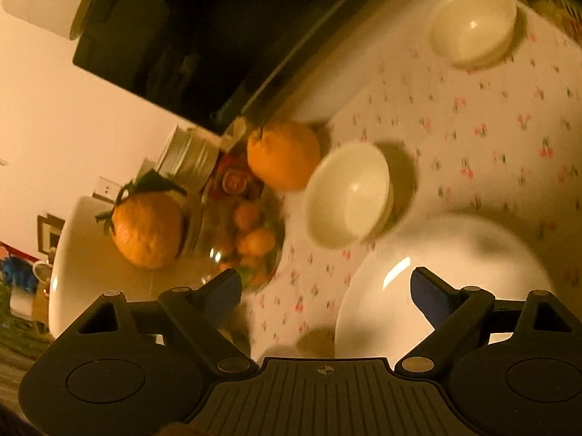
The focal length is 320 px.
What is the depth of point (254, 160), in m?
0.39
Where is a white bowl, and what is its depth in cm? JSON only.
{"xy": [474, 22], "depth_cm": 29.0}
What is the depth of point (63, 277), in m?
0.29
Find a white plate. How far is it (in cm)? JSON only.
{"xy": [464, 249], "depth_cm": 21.7}
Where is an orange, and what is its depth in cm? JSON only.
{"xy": [282, 152], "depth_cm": 38.0}
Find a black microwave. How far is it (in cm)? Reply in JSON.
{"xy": [210, 1], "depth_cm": 26.1}
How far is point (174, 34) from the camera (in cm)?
28.0
